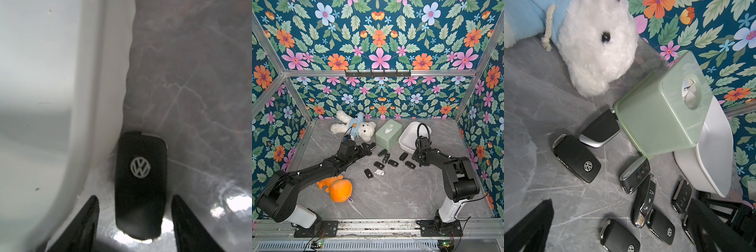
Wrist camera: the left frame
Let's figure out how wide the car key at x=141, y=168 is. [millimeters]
about 32 mm

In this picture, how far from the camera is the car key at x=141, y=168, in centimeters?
about 8.5 cm

